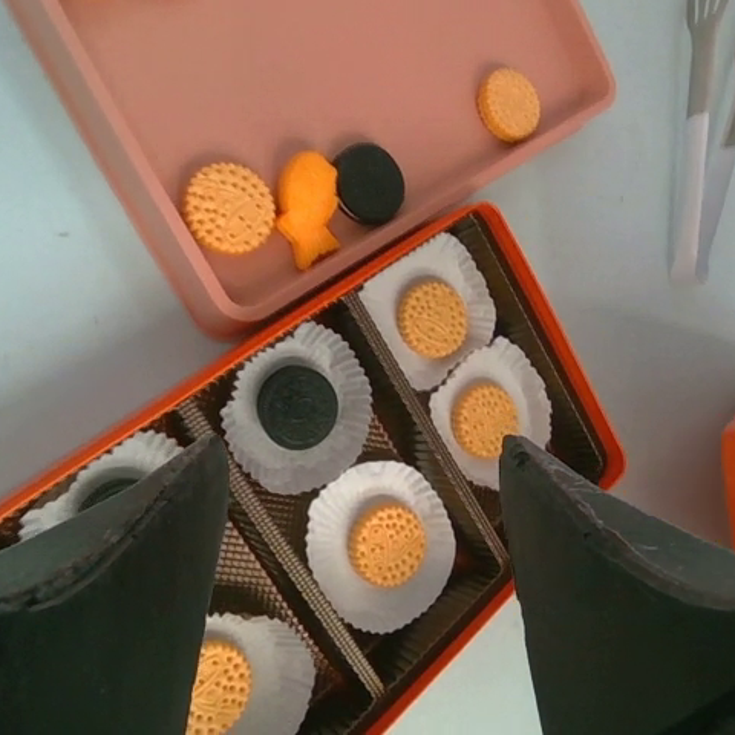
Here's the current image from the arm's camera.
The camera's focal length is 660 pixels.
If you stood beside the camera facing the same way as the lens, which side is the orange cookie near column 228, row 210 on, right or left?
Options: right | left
left
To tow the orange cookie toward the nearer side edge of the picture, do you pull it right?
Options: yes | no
no
